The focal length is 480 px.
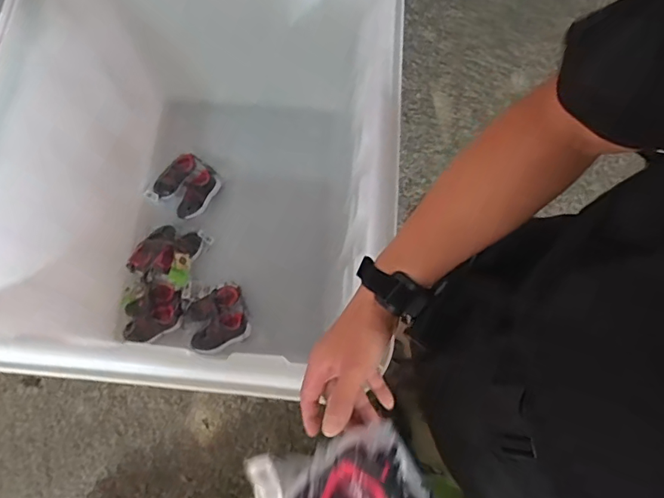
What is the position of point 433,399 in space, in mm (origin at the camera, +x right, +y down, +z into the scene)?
(105, 158, 518)

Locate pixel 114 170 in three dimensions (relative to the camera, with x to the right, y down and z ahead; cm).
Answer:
(-57.3, -20.6, 121.2)

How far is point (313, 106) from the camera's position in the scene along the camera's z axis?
148.2 centimetres

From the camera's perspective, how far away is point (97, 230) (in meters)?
1.172

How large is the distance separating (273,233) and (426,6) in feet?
3.412

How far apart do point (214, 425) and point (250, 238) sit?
0.535 m

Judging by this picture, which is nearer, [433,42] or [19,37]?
[19,37]

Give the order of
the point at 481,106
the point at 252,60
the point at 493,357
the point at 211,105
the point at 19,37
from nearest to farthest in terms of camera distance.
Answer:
the point at 493,357, the point at 19,37, the point at 252,60, the point at 211,105, the point at 481,106

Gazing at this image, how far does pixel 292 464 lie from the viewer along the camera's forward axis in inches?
19.59

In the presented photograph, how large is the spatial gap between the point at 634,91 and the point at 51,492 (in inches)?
58.63

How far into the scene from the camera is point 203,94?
4.758 feet

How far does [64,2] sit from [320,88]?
27.26 inches

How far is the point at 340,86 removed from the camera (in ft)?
4.498

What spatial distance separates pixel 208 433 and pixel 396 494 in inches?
39.21

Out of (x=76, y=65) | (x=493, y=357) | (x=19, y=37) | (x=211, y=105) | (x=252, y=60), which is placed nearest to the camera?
(x=493, y=357)

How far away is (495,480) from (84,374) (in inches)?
22.45

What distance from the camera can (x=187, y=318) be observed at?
130.7 cm

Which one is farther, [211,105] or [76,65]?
[211,105]

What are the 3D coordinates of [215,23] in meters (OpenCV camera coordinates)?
(-0.314, -0.602, 1.241)

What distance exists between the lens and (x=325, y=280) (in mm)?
1437

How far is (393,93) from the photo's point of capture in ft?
2.632

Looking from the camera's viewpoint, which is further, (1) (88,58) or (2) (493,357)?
(1) (88,58)

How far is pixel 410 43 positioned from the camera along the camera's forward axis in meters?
1.723
